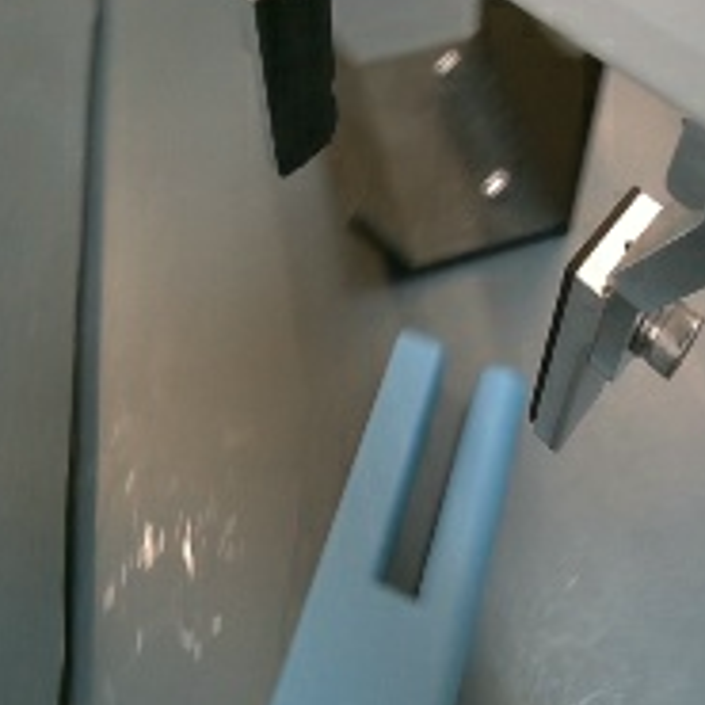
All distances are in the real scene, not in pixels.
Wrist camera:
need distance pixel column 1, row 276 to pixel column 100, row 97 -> Around 13.5 cm
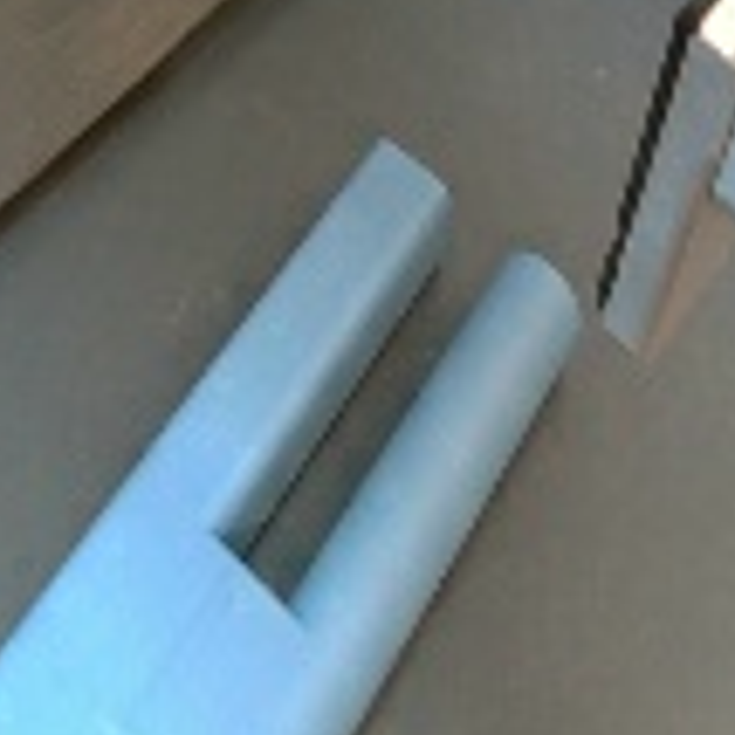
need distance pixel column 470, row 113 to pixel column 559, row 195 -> Around 2.7 cm
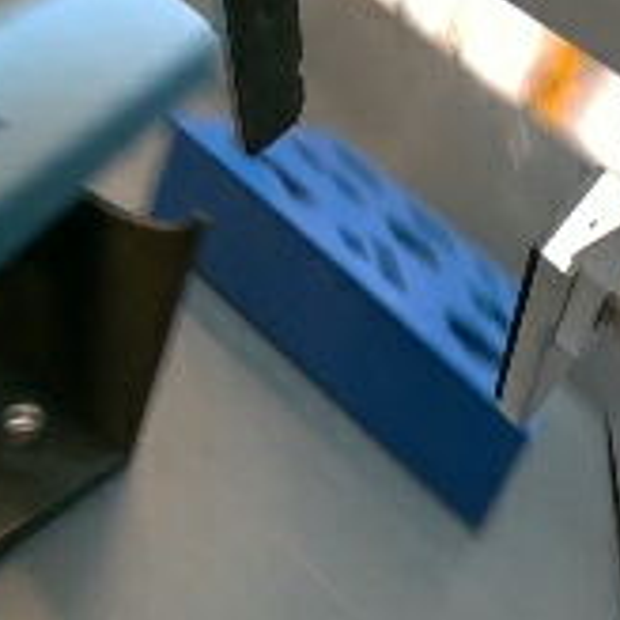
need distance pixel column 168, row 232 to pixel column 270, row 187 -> Around 15.4 cm
